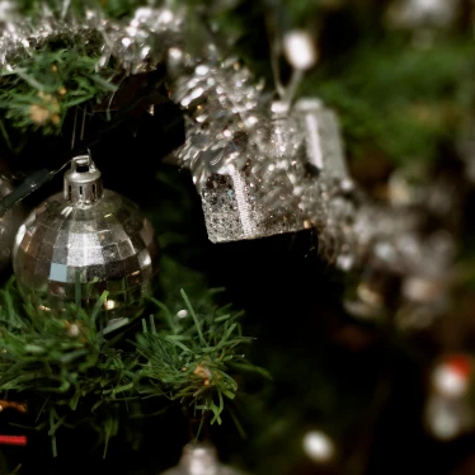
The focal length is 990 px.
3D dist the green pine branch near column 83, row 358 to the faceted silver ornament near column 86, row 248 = 46 mm
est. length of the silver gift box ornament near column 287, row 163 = 74 mm
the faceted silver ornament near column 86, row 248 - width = 58 mm
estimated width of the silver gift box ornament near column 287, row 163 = 45 mm
